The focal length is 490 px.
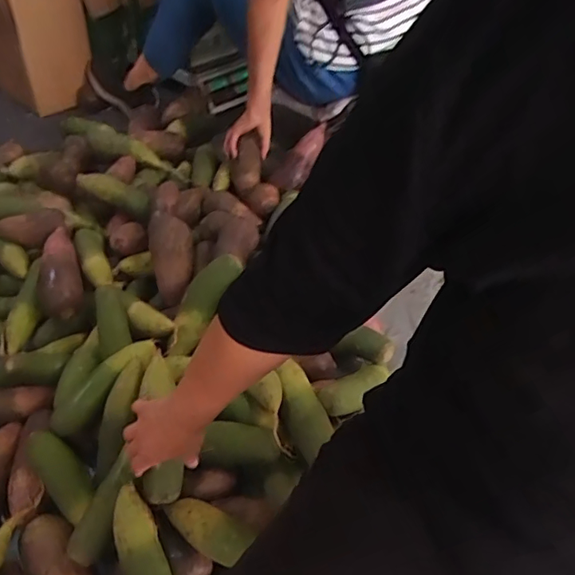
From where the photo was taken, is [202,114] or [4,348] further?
[202,114]

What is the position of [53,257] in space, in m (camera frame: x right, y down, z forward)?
(-0.425, -0.045, 0.881)

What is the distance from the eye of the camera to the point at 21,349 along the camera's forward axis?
845 mm

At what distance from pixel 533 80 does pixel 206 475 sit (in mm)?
606

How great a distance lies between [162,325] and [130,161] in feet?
1.752

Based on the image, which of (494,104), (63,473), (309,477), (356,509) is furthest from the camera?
(63,473)

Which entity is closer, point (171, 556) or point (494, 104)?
point (494, 104)

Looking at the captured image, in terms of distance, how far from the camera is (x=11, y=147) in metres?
1.248

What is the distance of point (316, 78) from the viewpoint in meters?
1.203

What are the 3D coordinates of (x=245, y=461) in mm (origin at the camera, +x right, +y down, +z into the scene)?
(-62, 248, 655)

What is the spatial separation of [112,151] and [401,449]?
1.138 metres

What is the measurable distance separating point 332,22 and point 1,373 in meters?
0.931

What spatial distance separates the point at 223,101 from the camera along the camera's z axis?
5.453 ft

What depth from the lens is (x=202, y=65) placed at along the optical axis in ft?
5.389

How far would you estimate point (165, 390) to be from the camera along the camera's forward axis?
0.666m

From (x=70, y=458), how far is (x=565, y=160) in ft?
2.172

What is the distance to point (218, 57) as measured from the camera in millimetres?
1663

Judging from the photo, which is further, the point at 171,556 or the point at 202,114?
the point at 202,114

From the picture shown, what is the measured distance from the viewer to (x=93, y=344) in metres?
0.787

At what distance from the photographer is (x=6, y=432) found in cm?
71.0

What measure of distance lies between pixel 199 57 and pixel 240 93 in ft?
0.551

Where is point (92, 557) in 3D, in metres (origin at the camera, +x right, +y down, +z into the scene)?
(-0.247, 0.339, 0.543)

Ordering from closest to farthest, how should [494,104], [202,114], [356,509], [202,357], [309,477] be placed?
[494,104] → [356,509] → [309,477] → [202,357] → [202,114]
